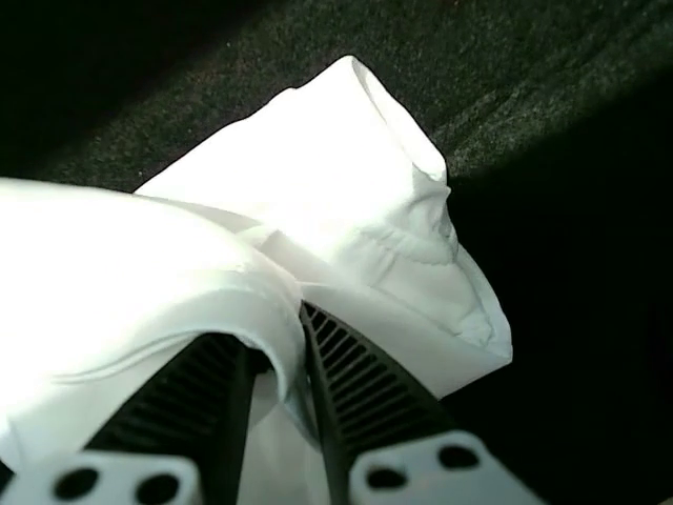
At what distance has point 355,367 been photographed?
103 mm

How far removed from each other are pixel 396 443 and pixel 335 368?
23mm

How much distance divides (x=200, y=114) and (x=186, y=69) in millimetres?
13

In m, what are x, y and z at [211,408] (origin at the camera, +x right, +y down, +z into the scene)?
(-0.021, 0.031, 0.090)

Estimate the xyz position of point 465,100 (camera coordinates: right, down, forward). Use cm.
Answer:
(4.2, -4.4, 14.4)

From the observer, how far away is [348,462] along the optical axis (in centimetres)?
8.0

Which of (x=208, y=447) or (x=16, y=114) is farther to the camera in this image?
(x=16, y=114)

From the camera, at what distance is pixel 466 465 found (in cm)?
7.8

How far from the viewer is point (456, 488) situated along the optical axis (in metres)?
0.072

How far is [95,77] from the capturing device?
142mm

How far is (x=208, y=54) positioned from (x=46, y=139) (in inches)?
2.23

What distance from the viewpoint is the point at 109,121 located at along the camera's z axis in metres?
0.145

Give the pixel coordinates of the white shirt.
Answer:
(358,199)

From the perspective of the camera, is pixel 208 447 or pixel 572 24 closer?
pixel 208 447

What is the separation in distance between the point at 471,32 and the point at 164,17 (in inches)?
3.47

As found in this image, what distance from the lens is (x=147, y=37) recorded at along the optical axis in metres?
0.139

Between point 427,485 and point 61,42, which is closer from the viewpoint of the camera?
point 427,485

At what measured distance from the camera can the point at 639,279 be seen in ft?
0.519
